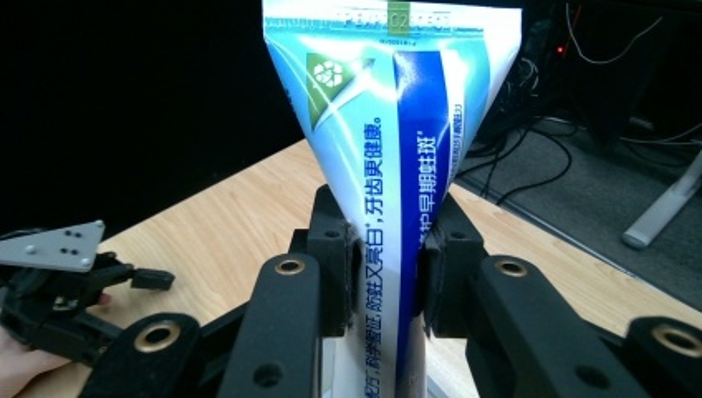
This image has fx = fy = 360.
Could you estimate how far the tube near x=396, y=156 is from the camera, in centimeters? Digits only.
7.5

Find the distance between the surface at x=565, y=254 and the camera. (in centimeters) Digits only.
39.6

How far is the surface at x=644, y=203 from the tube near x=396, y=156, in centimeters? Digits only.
159.8

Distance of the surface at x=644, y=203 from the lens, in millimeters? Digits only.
1281

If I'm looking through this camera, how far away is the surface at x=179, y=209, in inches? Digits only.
19.9

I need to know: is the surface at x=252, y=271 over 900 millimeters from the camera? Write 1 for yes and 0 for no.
0

